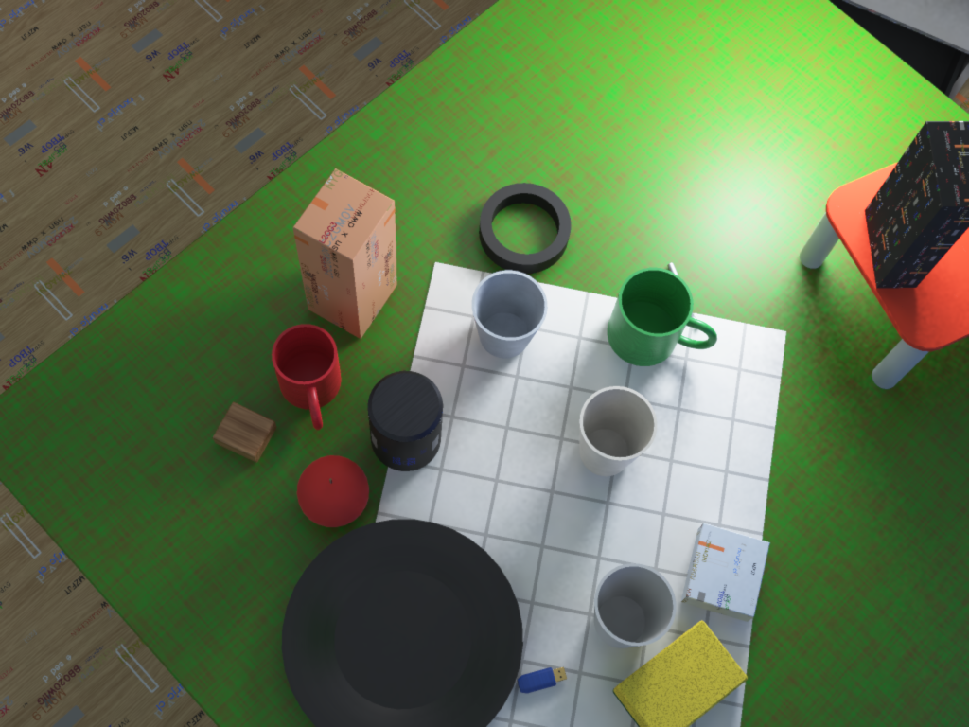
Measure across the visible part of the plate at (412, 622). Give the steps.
True size: about 23.6 cm
Edges: (283, 622), (521, 622)
Size in pixels = 521 - 283 = 238 px
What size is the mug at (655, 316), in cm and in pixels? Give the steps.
True size: about 9.8 cm
Edges: (641, 269), (668, 356)
Size in pixels = sqrt((668 - 641)^2 + (356 - 269)^2) = 91 px
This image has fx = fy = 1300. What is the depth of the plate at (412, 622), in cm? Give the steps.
Distance = focal length * true size / size in pixels = 1300 * 23.6 / 238 = 128.9 cm
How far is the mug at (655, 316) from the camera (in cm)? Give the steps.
Distance = focal length * true size / size in pixels = 1300 * 9.8 / 91 = 140.0 cm
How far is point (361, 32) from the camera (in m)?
2.376
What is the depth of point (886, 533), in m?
1.363
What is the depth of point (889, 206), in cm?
127.9
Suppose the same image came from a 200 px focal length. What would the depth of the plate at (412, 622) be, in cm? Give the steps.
Distance = focal length * true size / size in pixels = 200 * 23.6 / 238 = 19.8 cm
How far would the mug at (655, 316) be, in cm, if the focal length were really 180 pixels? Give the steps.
Distance = focal length * true size / size in pixels = 180 * 9.8 / 91 = 19.4 cm
